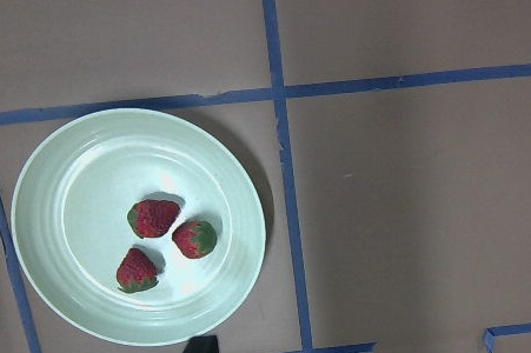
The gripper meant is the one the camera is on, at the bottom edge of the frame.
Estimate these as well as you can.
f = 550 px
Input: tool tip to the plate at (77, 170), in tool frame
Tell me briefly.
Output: I'd say 232mm left, 15mm up and 283mm forward.
